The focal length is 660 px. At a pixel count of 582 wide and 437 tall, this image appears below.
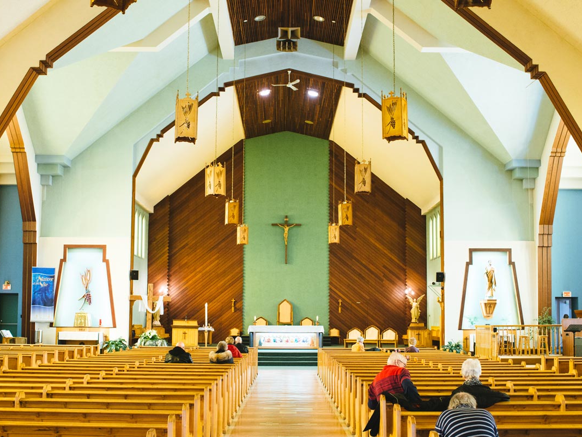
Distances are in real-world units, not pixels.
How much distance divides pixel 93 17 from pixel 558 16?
6.82 m

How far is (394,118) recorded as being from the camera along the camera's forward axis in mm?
10106

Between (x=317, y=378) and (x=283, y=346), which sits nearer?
(x=317, y=378)

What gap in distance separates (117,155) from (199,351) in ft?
17.2

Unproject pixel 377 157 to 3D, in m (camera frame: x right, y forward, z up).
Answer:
(2.51, 18.96, 1.75)

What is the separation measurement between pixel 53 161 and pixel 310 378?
749cm

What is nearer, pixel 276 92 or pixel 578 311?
pixel 578 311

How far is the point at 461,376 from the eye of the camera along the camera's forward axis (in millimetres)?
7233

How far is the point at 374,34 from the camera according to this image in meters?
14.4

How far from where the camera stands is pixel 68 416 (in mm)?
4138

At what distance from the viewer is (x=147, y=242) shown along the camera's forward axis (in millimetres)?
20093

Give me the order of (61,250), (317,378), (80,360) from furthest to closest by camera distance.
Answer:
(61,250)
(317,378)
(80,360)

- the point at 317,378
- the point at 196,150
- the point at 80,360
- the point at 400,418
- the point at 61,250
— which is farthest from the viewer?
the point at 196,150

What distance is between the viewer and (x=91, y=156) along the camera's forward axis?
1519 cm

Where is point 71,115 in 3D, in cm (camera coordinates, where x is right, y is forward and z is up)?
(-465, 1386, 217)

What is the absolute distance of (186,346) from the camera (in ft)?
52.9

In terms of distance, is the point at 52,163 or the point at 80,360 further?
the point at 52,163

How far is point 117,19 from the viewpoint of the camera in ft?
36.1

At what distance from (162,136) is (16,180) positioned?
3.42 m

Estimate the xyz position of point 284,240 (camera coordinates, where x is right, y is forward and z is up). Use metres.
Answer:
(-0.20, 20.48, -0.70)

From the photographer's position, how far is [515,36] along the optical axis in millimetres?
9885

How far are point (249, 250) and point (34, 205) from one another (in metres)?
7.45

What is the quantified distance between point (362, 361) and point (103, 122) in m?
8.30
